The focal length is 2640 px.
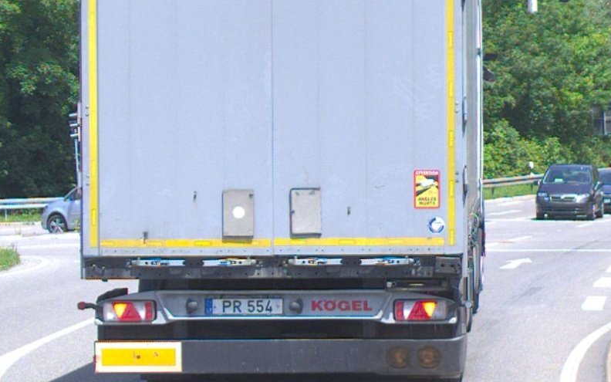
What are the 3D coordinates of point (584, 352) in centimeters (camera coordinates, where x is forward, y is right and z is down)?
(2522, 266, 153)

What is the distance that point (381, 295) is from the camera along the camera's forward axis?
20535 millimetres

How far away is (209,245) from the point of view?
55.8 ft

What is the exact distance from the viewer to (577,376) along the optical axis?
2181 centimetres

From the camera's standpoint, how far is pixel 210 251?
1696cm

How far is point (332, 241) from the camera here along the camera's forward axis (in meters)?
16.9

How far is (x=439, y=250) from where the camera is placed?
16.9 m

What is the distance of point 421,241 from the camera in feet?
55.4

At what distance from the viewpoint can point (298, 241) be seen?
1695 cm

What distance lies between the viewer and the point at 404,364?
17.0 meters
